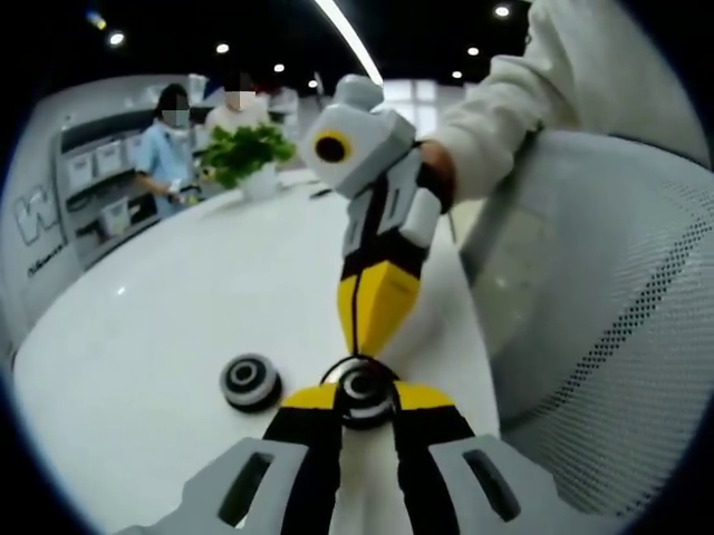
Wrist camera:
Q1. what's the real distance the point at (x=326, y=166) to the point at (x=379, y=229)
Round it. Say it as you would aloud.
A1. Seven centimetres.

Q2. how much further is the point at (x=240, y=322) than the point at (x=326, y=166) from the cam
Round it. Say it as you would aloud.
A2. Five centimetres.

Q3. Camera-wise, the point at (x=196, y=208) or the point at (x=437, y=324), which is closer?
A3. The point at (x=437, y=324).

Q4. In the actual world, the point at (x=228, y=372) is how far from the point at (x=196, y=208)? Round it. Say it as you would aloud.
A4. One hundred twelve centimetres.

Q5. Please give distance of the point at (x=240, y=322) from the point at (x=413, y=282). Round it. Say it as you would aloud.
A5. Eighteen centimetres.

